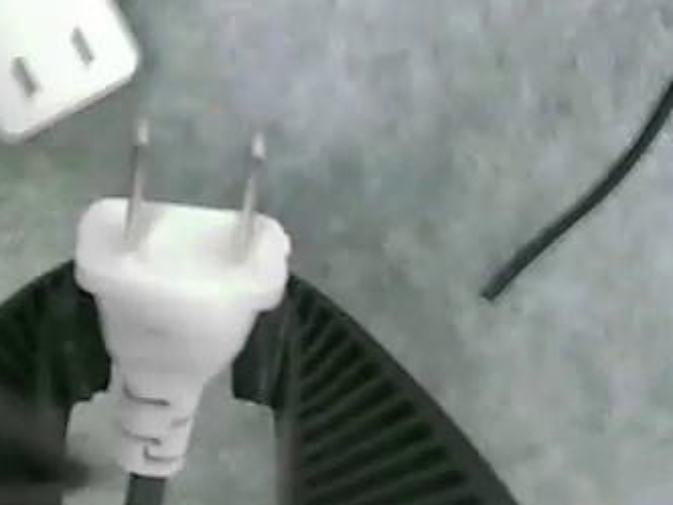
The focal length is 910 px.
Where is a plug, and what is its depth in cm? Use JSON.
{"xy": [181, 276], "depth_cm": 10.4}
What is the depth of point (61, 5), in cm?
16.6
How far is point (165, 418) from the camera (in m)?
0.12
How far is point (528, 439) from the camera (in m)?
0.25
